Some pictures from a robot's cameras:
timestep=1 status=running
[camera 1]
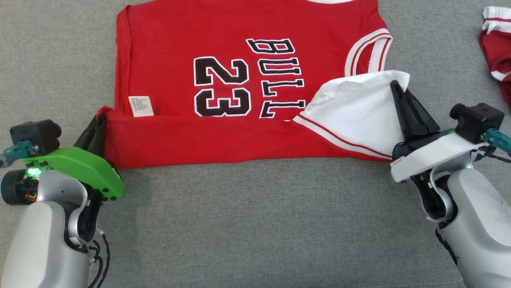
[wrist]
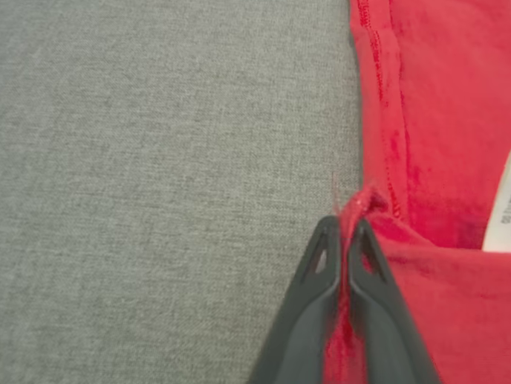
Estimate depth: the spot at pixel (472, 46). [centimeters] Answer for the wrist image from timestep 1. The spot at pixel (472, 46) sits about 17.2 cm away.
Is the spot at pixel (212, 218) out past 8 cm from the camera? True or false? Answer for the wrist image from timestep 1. True.
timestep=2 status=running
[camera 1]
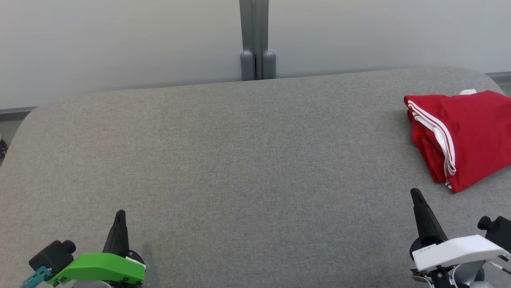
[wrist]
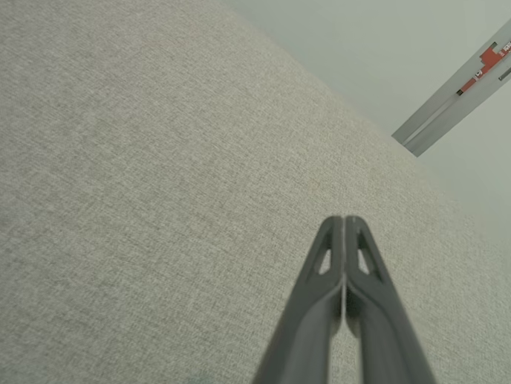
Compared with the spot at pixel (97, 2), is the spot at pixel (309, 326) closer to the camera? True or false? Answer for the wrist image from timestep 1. True.
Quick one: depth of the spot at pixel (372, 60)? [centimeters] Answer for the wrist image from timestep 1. Looks like 16.7 cm.
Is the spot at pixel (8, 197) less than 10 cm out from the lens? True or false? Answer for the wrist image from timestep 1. False.
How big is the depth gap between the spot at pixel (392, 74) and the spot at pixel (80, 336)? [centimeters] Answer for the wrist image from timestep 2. Roughly 51.4 cm.
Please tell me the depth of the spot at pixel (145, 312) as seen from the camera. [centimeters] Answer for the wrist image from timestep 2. Roughly 17.3 cm from the viewpoint.
